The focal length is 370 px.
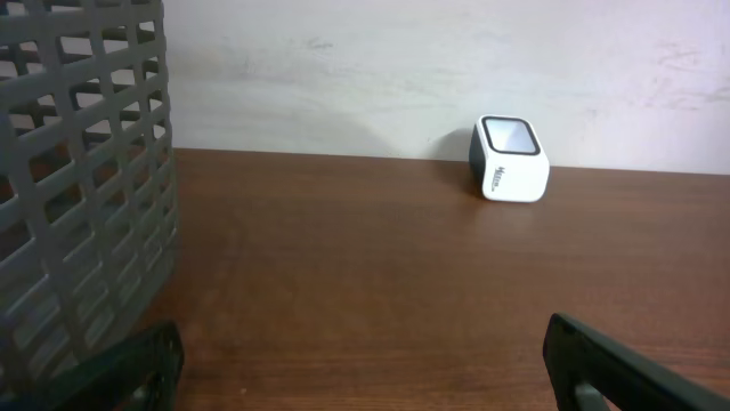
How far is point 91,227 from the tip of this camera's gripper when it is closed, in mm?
194

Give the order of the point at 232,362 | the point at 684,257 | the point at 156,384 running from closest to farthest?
the point at 156,384, the point at 232,362, the point at 684,257

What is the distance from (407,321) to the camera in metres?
0.319

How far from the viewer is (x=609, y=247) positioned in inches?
17.43

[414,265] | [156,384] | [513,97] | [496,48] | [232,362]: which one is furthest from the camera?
[513,97]

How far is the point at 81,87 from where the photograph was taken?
197 millimetres

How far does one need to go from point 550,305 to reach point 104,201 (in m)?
0.368

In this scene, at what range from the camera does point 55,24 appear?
0.540 ft

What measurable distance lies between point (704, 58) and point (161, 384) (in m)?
0.797

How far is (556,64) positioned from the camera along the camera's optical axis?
0.568 m

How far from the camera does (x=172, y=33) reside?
20.72 inches

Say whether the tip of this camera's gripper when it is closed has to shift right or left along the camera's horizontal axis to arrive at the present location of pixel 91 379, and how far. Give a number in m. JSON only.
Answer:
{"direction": "left", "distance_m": 0.047}

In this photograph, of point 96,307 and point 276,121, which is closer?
point 96,307

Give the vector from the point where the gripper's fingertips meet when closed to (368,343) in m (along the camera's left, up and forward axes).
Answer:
(-0.003, -0.076, 0.201)

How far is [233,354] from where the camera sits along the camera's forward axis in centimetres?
27.8

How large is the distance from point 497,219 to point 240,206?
1.076ft

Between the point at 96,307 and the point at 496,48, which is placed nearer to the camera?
the point at 96,307

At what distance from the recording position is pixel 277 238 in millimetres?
408

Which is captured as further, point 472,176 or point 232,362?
point 472,176

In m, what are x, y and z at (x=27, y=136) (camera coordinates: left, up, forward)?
(0.144, 0.030, 0.156)

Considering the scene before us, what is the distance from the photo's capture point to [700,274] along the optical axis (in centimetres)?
40.9

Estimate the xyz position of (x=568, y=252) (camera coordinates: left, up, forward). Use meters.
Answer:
(-0.234, -0.054, 0.427)

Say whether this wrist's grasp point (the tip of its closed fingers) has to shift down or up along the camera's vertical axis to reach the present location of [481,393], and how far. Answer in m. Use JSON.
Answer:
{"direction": "down", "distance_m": 0.101}

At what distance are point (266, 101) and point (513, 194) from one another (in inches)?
15.66

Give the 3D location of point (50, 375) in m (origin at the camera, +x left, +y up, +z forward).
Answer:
(0.167, -0.089, 0.194)

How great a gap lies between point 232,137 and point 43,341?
467 mm

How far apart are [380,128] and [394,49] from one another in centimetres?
12.3
